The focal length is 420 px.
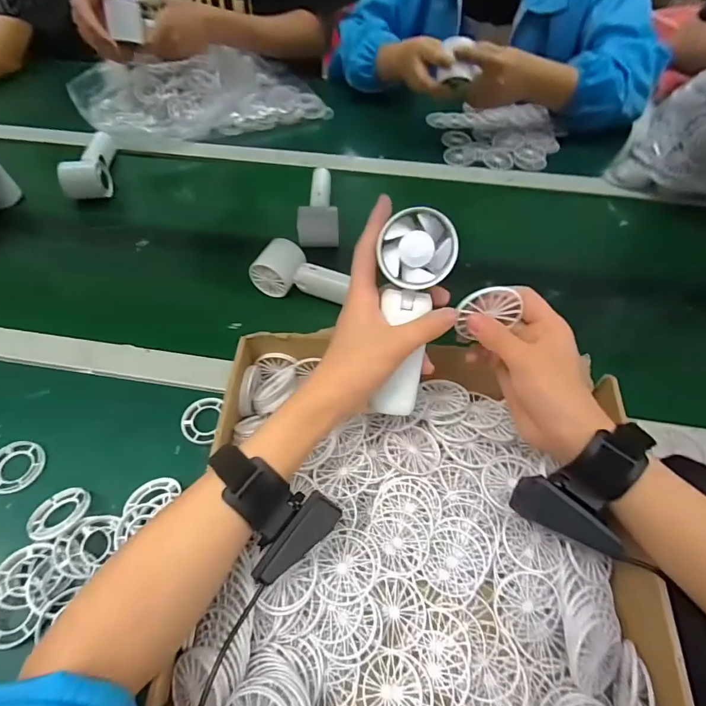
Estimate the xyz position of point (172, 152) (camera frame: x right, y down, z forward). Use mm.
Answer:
(-326, -360, 762)

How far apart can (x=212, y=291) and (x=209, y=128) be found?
0.312 meters

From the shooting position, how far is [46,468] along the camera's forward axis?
1.334 feet

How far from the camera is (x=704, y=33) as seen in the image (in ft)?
3.488

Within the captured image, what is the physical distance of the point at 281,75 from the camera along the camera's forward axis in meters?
0.912

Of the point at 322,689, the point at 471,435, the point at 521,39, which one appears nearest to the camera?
the point at 322,689

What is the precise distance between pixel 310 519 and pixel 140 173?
0.886 m

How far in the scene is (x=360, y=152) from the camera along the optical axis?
99.2 centimetres

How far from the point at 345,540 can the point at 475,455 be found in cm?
13.8

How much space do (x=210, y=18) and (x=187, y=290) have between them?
48.0 centimetres

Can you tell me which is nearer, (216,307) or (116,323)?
(116,323)

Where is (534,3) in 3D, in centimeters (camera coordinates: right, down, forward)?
(31.4, -60.7, 77.1)

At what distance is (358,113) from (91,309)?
0.686m

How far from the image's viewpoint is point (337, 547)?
13.26 inches

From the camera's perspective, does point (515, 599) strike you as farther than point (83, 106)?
No

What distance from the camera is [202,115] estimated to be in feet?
2.492

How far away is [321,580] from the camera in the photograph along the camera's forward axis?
32.0 centimetres

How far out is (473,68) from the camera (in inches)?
26.67

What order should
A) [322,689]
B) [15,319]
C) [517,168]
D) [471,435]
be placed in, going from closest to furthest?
[322,689] < [471,435] < [15,319] < [517,168]

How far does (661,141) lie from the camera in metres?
0.661

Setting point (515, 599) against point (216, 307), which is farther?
point (216, 307)

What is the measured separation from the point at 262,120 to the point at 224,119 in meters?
0.068

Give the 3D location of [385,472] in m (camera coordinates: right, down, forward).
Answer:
(0.028, 0.108, 0.377)
